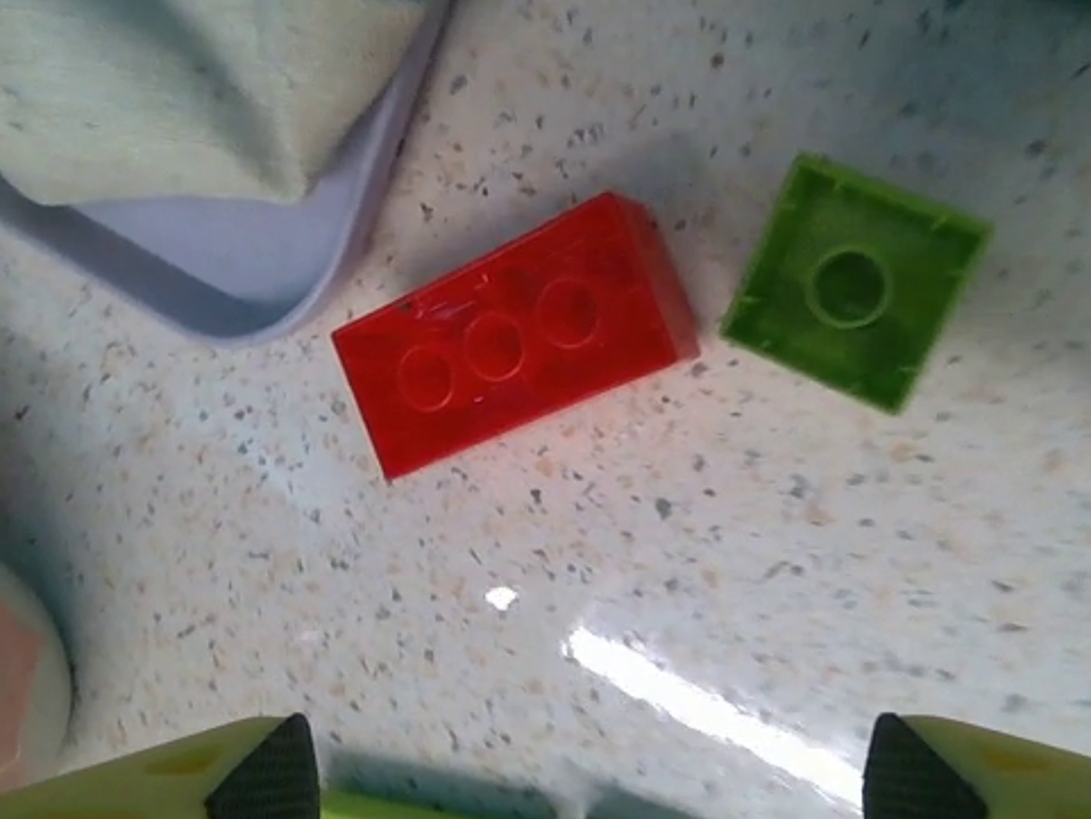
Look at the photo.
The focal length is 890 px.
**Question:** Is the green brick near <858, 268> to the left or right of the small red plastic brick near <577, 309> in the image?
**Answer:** Right.

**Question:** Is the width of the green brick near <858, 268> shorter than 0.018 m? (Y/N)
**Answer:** N.

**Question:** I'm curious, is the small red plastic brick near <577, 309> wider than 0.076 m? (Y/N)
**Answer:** N.

